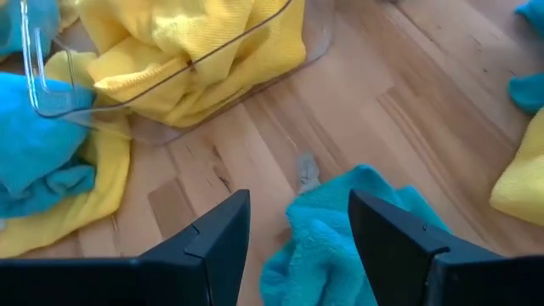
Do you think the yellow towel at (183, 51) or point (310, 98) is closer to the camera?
the yellow towel at (183, 51)
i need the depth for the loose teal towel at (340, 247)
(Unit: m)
about 0.197 meters
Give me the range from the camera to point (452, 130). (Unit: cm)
about 22.1 centimeters
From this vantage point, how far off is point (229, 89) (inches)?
about 10.3 inches
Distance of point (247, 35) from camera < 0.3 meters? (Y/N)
Y
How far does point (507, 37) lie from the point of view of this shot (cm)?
about 22.9 centimeters
